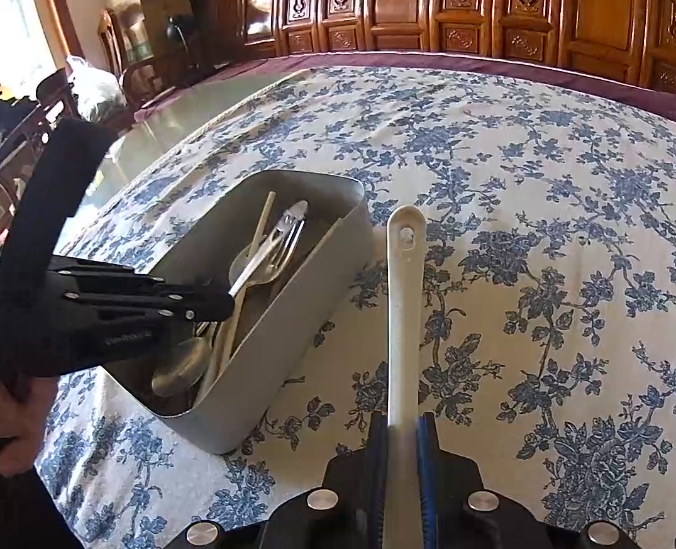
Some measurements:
Prompt: Does the gap between the lens and the long white ladle at column 406, row 308 exceed 30cm?
[A] No [B] Yes
Response: A

Prompt: depth of the surface at column 227, row 133 relative to the tray at column 303, row 314, how much more
[A] 76cm [B] 358cm [C] 165cm [D] 35cm
Response: D

Prompt: What distance is the blue-flowered tablecloth at column 624, row 282 from the camera at?
[A] 12cm [B] 23cm
Response: B

Prompt: The surface at column 322, row 421 vs the surface at column 250, row 55: is the first one farther from the camera?
[A] No [B] Yes
Response: A

Prompt: Can you tell if the surface at column 444, row 280 is closer to the camera than the surface at column 622, row 470?
[A] Yes [B] No
Response: B

